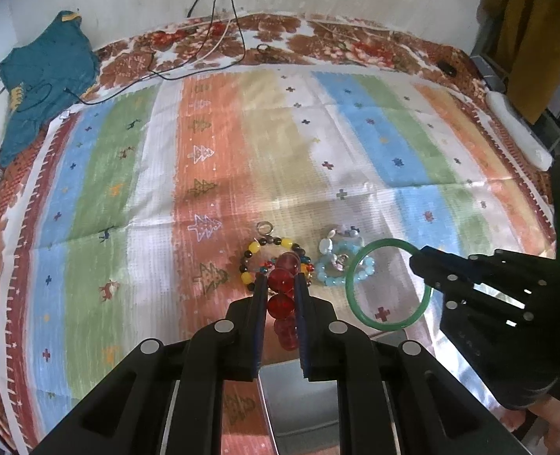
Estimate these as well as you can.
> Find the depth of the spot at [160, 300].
243 millimetres
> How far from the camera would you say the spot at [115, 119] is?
388 millimetres
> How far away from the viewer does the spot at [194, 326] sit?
232 millimetres
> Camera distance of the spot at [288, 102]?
434 millimetres
